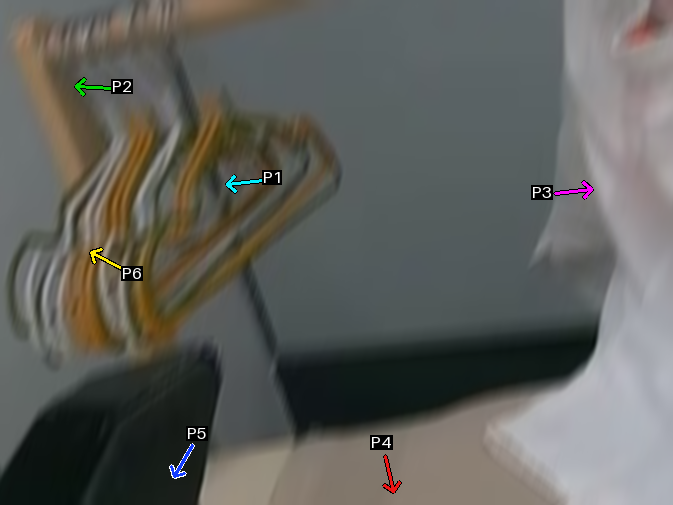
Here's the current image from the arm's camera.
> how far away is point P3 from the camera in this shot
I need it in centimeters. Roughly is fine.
65 cm
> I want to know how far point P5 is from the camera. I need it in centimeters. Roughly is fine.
9 cm
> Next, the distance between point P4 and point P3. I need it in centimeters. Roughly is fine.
25 cm
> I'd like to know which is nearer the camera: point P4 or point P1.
point P4
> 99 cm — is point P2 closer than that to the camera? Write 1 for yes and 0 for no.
1
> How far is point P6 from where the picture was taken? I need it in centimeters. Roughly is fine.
61 cm
